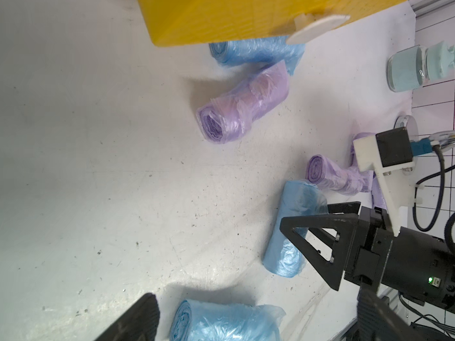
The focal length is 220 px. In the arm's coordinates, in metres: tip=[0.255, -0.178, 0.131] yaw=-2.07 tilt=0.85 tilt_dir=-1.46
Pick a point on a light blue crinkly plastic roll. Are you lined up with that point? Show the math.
Light blue crinkly plastic roll: pixel (232, 53)
Spot straight below the gripper: (156, 239)
Error right in the picture ≈ 0.056 m
Error up in the picture ≈ 0.150 m
Picture right, in the arm's axes = (cos(yaw), sin(yaw)) = (cos(-2.07), sin(-2.07)) = (-0.479, -0.878)
Picture up, in the arm's axes = (-sin(yaw), cos(yaw)) = (0.878, -0.479)
Move = error right × picture right + error up × picture up = 0.056 × (-0.479, -0.878) + 0.150 × (0.878, -0.479) = (0.105, -0.121) m
Goal = tip + move = (0.255, -0.178) + (0.105, -0.121) = (0.360, -0.299) m
Length of the move = √(0.105² + (-0.121)²) = 0.160 m
Lined up (within 0.02 m)? 0.160 ≥ 0.02, so no
